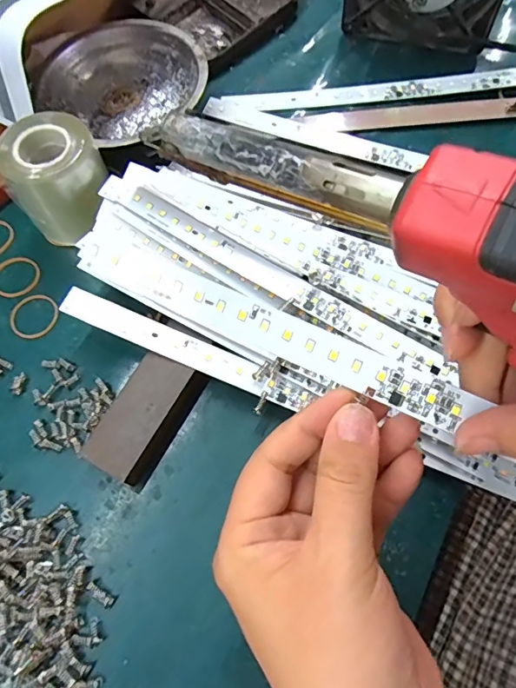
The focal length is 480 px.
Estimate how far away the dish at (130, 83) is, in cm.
37.3
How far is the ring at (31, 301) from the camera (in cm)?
32.2
